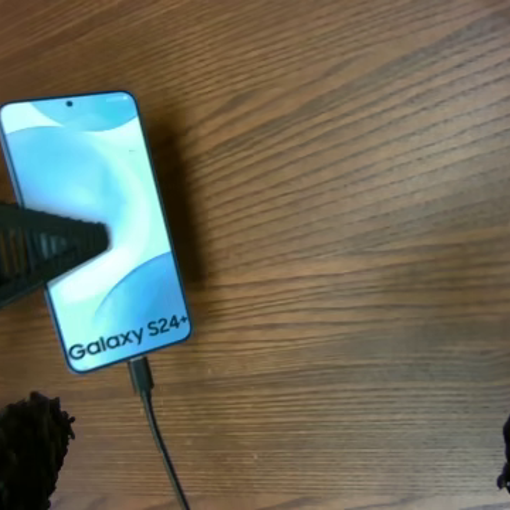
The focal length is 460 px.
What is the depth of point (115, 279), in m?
0.267
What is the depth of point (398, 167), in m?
0.284
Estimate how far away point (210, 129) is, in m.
0.323
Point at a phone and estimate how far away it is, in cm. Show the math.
Pixel: (77, 155)
Edges: (61, 97), (133, 356)
Size in the image = sqrt((133 - 61)^2 + (356 - 97)^2) = 269 px
Actual size: about 15.3 cm
Depth = focal length * actual size / size in the image = 460 * 15.3 / 269 = 26.2 cm
